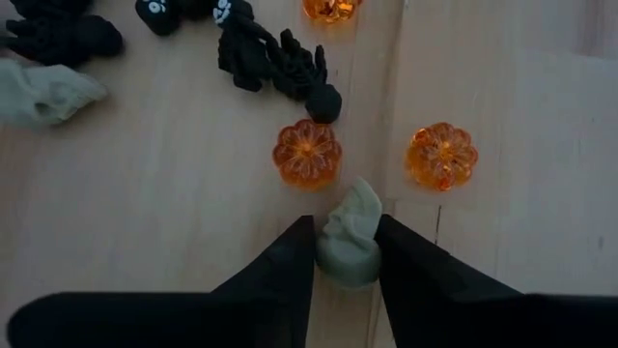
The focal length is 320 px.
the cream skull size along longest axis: 1.2 inches.
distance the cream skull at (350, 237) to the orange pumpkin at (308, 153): 1.3 inches.
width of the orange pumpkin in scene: 0.9 inches.
